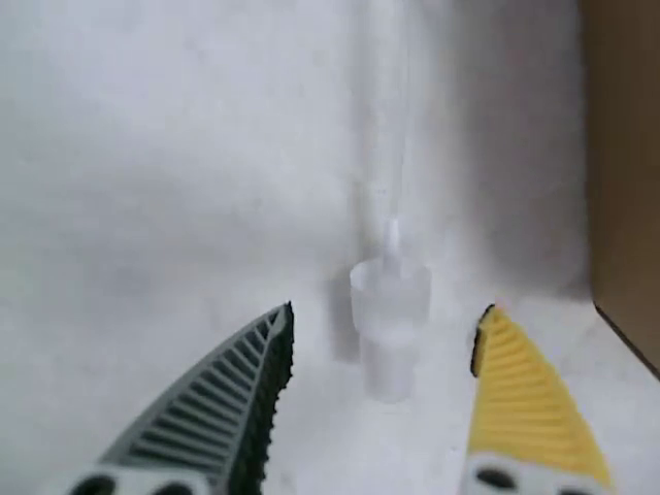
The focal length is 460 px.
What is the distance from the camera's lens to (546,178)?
14.1cm

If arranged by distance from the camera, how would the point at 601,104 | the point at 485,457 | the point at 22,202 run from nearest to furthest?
1. the point at 485,457
2. the point at 601,104
3. the point at 22,202

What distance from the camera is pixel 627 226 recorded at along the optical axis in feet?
0.39

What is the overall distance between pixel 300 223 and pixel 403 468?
0.11 metres

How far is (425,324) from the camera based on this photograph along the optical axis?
157 mm

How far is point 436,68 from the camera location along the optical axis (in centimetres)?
13.0

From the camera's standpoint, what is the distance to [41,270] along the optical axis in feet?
0.49

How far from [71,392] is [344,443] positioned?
10.1 centimetres

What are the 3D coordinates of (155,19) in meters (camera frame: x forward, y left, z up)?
(0.126, 0.048, 0.062)

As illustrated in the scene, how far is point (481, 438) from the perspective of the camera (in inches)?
3.36

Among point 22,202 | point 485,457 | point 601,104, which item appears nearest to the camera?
point 485,457

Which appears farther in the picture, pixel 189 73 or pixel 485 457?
pixel 189 73

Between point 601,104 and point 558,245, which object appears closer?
point 601,104

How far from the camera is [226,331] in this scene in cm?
15.9

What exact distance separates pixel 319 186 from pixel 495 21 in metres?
0.07

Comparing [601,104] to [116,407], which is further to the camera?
[116,407]

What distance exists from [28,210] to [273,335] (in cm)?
9.1

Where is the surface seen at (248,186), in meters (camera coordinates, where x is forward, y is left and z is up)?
(0.142, 0.026, 0.019)

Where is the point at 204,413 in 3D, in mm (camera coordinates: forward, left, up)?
(91, 25, -32)

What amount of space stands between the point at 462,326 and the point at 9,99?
0.509ft

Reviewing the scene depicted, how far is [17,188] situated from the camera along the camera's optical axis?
0.464ft

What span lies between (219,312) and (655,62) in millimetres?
134

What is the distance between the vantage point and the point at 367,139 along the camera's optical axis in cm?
13.8
